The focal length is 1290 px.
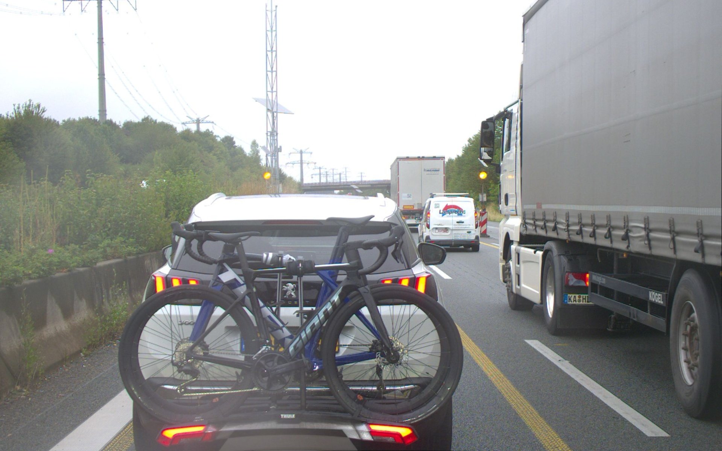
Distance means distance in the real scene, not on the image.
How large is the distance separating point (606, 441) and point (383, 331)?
7.89 feet

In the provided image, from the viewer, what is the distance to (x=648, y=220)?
1032cm

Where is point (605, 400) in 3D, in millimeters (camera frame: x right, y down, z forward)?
(1900, 1374, 9892)

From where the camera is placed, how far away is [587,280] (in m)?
13.9

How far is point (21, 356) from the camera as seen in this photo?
1050 centimetres

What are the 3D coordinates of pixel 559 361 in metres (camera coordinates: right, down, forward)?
(1.96, 1.36, 12.55)

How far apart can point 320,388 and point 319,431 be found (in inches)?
14.1

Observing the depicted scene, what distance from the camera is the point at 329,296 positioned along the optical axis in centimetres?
640

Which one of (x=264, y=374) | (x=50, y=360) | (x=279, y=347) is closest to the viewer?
(x=264, y=374)

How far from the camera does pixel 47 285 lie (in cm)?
1176

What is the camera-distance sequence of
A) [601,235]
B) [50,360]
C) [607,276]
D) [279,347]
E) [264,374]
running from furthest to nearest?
[607,276] → [601,235] → [50,360] → [279,347] → [264,374]

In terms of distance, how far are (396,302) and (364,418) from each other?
1.85 feet

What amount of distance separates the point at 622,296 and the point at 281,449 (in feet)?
22.5

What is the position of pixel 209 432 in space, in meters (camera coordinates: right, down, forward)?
(-0.70, 0.98, 6.03)

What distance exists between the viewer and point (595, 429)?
8.79m

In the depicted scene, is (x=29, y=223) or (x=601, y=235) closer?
(x=601, y=235)

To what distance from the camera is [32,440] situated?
8.31 m

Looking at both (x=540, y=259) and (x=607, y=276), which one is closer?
(x=607, y=276)

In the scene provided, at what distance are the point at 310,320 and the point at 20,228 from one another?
10982 millimetres

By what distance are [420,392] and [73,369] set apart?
5.87m

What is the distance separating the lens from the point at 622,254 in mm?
12383

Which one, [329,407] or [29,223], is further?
[29,223]

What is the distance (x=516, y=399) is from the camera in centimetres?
1014
